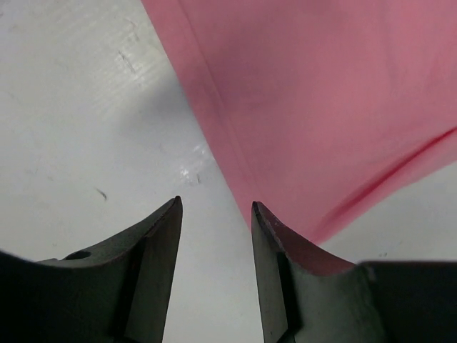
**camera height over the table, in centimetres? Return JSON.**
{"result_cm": 21}

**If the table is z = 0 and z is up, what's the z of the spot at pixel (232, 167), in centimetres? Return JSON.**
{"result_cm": 0}

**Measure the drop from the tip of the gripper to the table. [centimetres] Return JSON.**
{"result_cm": 8}

